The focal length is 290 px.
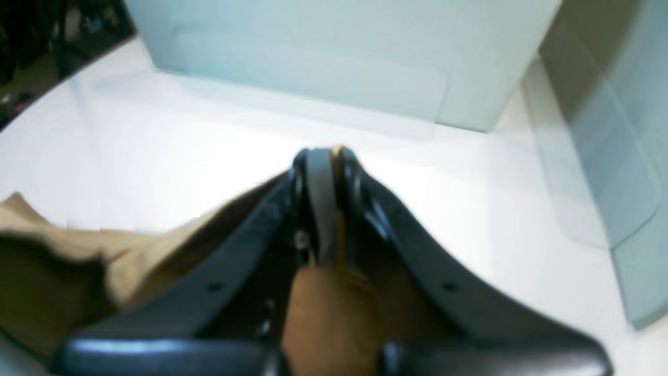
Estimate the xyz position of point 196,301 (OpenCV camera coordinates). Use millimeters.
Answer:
(-26, 21, 53)

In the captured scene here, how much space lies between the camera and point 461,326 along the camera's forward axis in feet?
0.155

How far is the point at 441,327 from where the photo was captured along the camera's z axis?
52 mm

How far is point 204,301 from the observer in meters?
0.053

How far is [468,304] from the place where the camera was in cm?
5.2

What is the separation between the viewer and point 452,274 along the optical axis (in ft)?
0.194

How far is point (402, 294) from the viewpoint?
6.7 cm

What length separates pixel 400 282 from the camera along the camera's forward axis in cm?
6.8

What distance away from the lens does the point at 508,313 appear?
0.050m

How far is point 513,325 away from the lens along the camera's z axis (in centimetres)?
4.8
